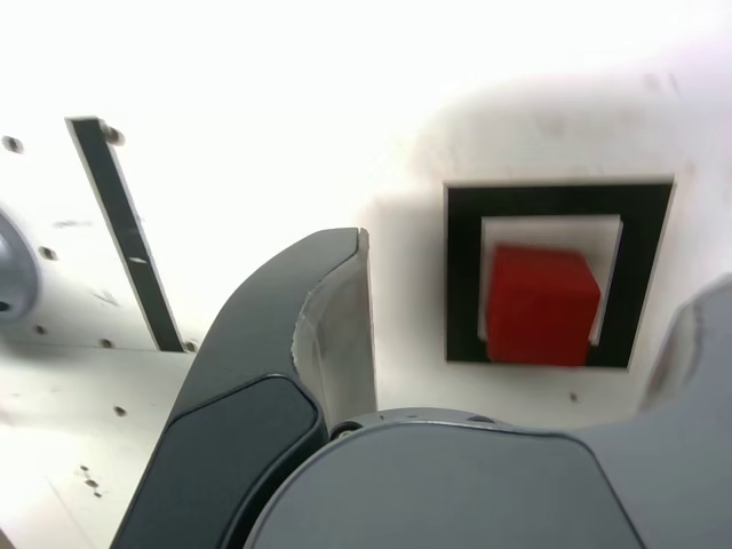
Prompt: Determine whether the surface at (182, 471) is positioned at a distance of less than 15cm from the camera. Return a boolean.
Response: True

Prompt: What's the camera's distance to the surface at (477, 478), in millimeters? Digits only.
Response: 54

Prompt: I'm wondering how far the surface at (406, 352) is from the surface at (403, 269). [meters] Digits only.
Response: 0.055

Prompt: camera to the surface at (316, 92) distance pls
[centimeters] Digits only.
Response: 19.9

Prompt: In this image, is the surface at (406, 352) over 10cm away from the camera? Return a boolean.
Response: True

